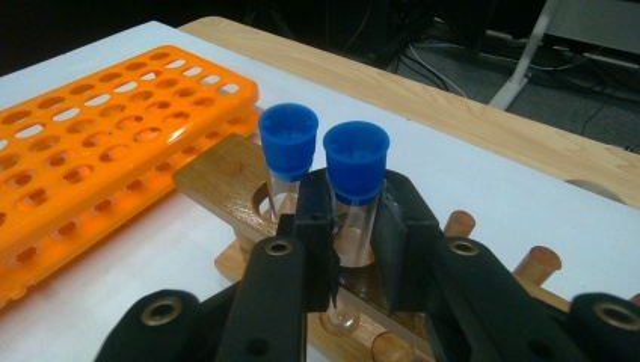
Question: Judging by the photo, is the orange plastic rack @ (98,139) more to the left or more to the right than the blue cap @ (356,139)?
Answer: left

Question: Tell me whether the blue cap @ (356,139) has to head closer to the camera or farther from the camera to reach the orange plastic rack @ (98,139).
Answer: farther

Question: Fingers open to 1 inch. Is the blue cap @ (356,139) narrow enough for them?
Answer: yes

